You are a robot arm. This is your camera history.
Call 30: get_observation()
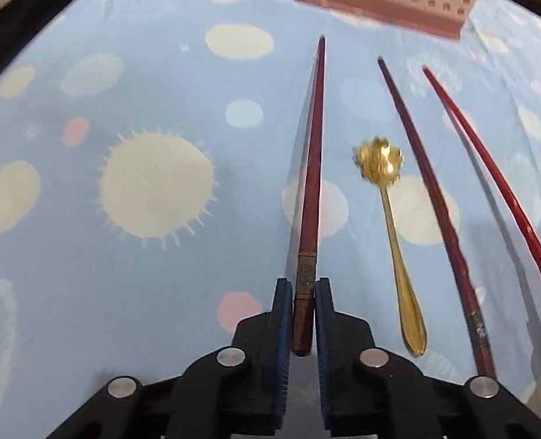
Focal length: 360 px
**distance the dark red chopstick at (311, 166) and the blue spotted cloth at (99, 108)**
Roughly 13.6 centimeters.

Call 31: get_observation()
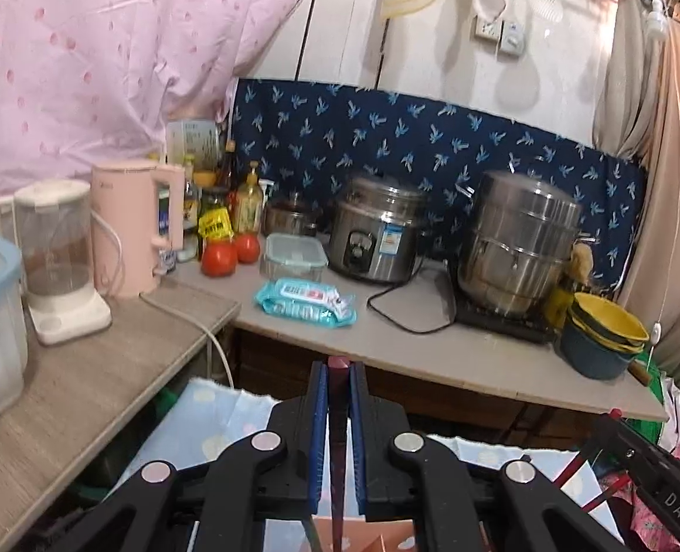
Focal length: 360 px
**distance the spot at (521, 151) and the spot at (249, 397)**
Roughly 101.6 centimeters.

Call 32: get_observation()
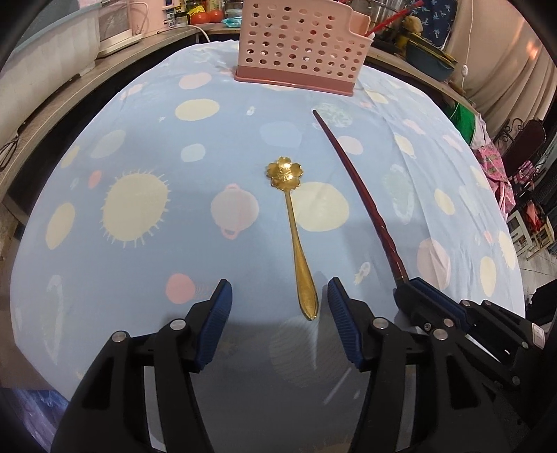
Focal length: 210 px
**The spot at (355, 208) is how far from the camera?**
Roughly 16.2 centimeters.

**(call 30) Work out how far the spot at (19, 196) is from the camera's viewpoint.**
Roughly 16.3 centimeters.

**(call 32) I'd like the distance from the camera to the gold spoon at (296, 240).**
Roughly 14.3 centimeters.

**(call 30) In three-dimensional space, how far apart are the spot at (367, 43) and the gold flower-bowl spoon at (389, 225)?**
Roughly 17.0 centimeters.

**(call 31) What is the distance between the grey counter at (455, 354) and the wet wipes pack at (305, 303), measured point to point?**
Roughly 32.1 centimeters.

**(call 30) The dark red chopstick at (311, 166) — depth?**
Roughly 18.9 centimeters.

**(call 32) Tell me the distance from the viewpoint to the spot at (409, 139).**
Roughly 23.4 centimeters.

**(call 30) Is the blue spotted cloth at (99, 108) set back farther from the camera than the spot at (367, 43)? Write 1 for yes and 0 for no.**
0

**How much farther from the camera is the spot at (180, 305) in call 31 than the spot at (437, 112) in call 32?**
26.4 centimeters.

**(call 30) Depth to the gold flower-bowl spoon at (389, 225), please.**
Roughly 17.9 centimeters.

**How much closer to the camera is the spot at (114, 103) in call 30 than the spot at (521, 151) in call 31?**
77.5 centimeters.

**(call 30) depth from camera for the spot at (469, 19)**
Roughly 33.3 centimeters.

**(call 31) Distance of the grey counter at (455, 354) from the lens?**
Roughly 69.8 centimeters.

